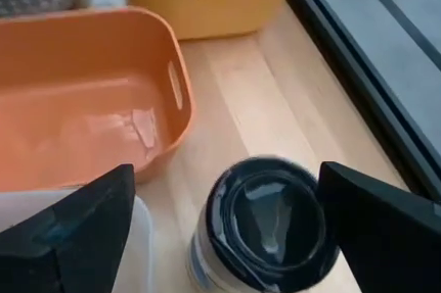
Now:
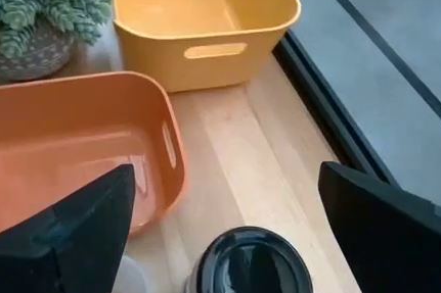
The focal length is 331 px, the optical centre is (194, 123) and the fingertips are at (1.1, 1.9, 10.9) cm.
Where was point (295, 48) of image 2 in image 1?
out of view
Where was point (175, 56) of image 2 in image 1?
out of view
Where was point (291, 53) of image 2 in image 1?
[308, 1]
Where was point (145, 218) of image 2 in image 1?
[150, 159]
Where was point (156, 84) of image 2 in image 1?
[162, 21]
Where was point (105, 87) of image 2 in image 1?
[109, 25]
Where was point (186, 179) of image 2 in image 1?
[193, 118]
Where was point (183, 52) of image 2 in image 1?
out of view
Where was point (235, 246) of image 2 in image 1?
[246, 178]
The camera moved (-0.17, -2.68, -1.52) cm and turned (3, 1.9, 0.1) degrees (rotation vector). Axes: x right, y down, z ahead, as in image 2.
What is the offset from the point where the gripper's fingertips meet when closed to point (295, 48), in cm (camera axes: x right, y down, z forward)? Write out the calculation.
In image 1: out of view, so can't triangulate
Estimated depth ≈ 32.1 cm
Right of the camera = (x - centre x) × depth / focal length = (295 - 194) × 32.1 / 331 = 9.8 cm
Down from the camera = (y - centre y) × depth / focal length = (48 - 123) × 32.1 / 331 = -7.3 cm
Offset = (right, down, depth) - fingertips = (9.8, -7.3, 32.1) - (1.1, 1.9, 10.9) = (8.7, -9.2, 21.2) cm
Would the fingertips close on that exact spot? no
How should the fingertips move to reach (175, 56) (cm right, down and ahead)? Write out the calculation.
In image 1: out of view, so can't triangulate
Estimated depth ≈ 24.2 cm
Right of the camera = (x - centre x) × depth / focal length = (175 - 194) × 24.2 / 331 = -1.4 cm
Down from the camera = (y - centre y) × depth / focal length = (56 - 123) × 24.2 / 331 = -4.9 cm
Offset = (right, down, depth) - fingertips = (-1.4, -4.9, 24.2) - (1.1, 1.9, 10.9) = (-2.5, -6.8, 13.3) cm
Would the fingertips close on that exact spot? no
